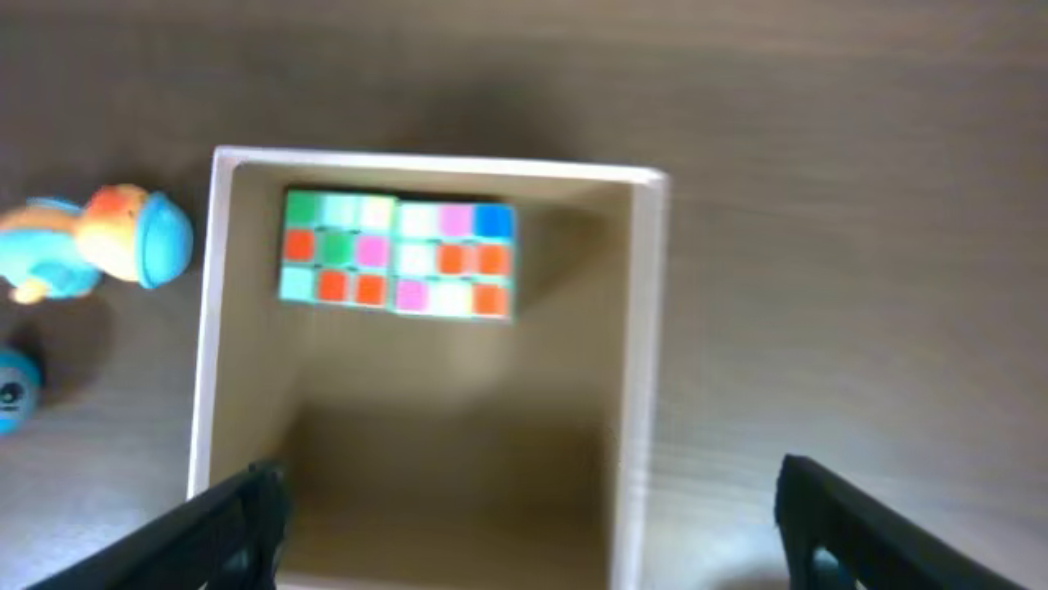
### In the image, which direction should the colour-tiled puzzle cube located at (336, 254) be nudged to increase its distance from the yellow toy located at (121, 238), left or right? Answer in JSON.
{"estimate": "right"}

### Which way, right or left, would the yellow toy located at (121, 238) travel in the picture if someone kicked it straight away from the colour-tiled puzzle cube located at (336, 254)? Answer in JSON.
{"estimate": "left"}

